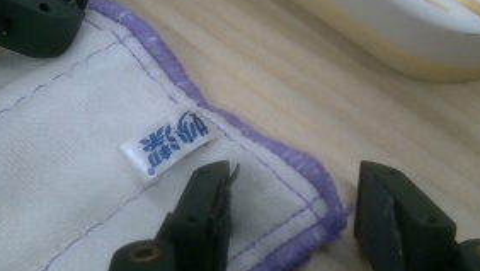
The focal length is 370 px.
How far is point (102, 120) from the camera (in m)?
0.115
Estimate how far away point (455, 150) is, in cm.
11.7
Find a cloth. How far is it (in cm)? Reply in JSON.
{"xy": [26, 195], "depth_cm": 10.8}
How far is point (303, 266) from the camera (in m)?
0.110
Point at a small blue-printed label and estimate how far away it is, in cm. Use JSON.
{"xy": [171, 138], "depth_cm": 11.0}
